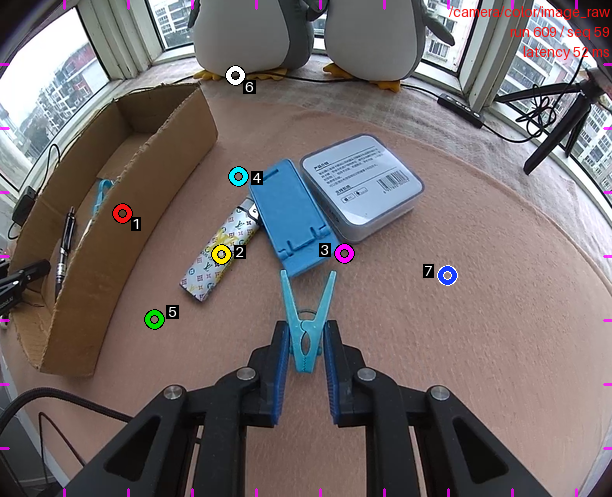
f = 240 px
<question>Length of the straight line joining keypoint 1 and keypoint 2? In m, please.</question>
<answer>0.079</answer>
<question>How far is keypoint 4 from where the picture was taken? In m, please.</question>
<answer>0.190</answer>
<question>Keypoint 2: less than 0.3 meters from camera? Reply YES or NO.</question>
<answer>YES</answer>
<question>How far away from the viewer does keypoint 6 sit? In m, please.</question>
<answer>0.267</answer>
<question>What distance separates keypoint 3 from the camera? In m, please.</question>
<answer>0.161</answer>
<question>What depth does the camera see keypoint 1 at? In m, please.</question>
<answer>0.128</answer>
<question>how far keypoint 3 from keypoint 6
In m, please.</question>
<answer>0.300</answer>
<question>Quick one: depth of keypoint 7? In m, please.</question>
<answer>0.152</answer>
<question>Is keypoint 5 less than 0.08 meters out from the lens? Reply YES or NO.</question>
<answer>NO</answer>
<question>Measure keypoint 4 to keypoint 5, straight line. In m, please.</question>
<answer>0.131</answer>
